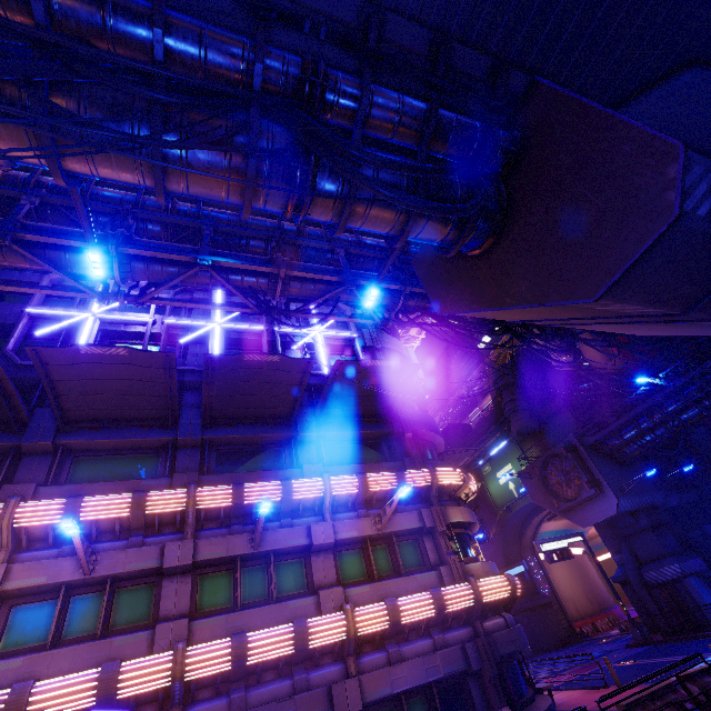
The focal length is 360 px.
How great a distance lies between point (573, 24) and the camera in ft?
25.5

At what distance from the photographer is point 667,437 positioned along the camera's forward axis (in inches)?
988

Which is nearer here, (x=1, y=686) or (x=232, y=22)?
(x=232, y=22)

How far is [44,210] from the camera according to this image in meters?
11.8

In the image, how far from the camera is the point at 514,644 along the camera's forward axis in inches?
533

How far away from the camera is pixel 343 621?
459 inches

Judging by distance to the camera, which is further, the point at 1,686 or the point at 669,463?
the point at 669,463

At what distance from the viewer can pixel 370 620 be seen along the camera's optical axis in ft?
39.2

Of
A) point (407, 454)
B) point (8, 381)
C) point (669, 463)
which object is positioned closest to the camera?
point (8, 381)

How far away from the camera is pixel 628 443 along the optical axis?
27.5 metres

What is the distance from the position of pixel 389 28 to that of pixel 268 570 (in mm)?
15835

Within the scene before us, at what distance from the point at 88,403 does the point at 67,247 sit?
5853 millimetres

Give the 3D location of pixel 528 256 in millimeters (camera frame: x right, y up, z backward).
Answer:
(3863, 2223, -7949)

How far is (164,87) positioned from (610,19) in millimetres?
9477

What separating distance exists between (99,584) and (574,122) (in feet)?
58.0

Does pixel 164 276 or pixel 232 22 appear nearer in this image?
pixel 232 22

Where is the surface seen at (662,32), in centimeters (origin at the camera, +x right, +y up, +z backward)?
(714, 750, -826)

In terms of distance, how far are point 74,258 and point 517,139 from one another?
12591mm

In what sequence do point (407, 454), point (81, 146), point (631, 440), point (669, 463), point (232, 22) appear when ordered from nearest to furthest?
point (81, 146) → point (232, 22) → point (407, 454) → point (631, 440) → point (669, 463)

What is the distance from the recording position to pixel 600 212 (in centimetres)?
649

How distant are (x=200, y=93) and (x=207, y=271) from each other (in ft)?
20.7

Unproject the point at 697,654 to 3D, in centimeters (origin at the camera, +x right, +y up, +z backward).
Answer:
(1058, -927, -1101)

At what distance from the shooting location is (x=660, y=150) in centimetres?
564
